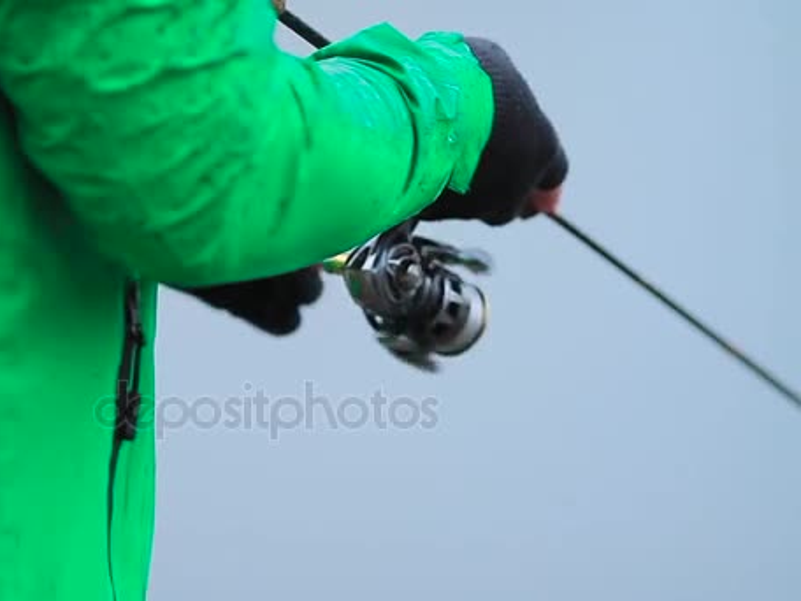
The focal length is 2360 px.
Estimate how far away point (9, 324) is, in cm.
121.0
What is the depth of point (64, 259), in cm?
123.6
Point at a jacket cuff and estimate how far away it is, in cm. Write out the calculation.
Position in the image: (461, 104)
Endpoints: (450, 34), (466, 192)
Apparent size = sqrt((466 - 450)^2 + (192 - 34)^2) = 159 px
Real size: about 9.1 cm
Distance from the camera = focal length * real size / apparent size = 2360 * 9.1 / 159 = 135.1 cm
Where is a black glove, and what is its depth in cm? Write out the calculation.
Position in the image: (506, 150)
Endpoints: (494, 224), (506, 53)
Apparent size = sqrt((506 - 494)^2 + (224 - 53)^2) = 171 px
Real size: about 10.5 cm
Distance from the camera = focal length * real size / apparent size = 2360 * 10.5 / 171 = 144.9 cm
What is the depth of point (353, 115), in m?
1.222
